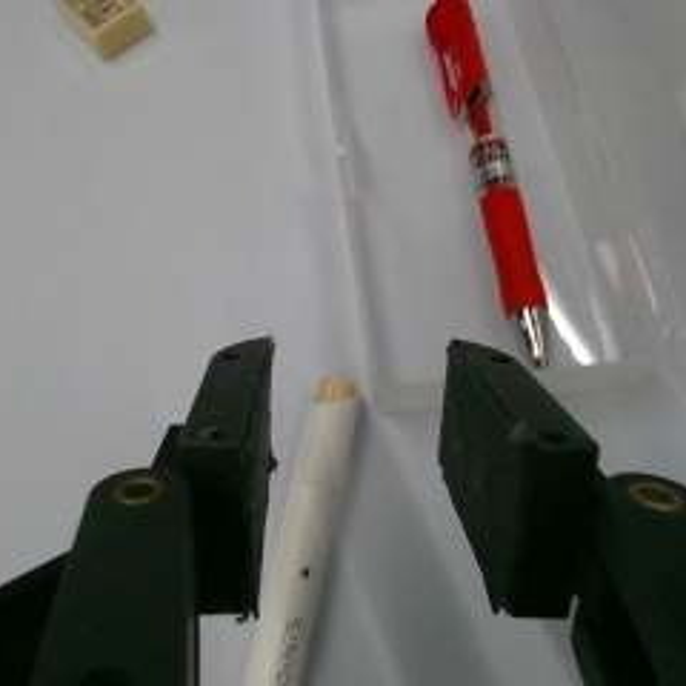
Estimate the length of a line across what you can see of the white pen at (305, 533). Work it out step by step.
Physical size ≈ 1.1 cm
Opposite edges: (281, 528), (328, 538)
Size in pixels = √((328 - 281)² + (538 - 528)²) = 48 px
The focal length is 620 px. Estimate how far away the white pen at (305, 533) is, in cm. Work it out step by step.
Distance from the camera = focal length · physical size / size in pixels = 620 · 1.1 / 48 = 14.2 cm
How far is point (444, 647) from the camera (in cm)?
14.1
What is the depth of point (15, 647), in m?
0.063
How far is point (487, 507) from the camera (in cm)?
8.3
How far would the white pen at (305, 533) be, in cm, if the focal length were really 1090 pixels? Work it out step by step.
Distance from the camera = focal length · physical size / size in pixels = 1090 · 1.1 / 48 = 25.0 cm
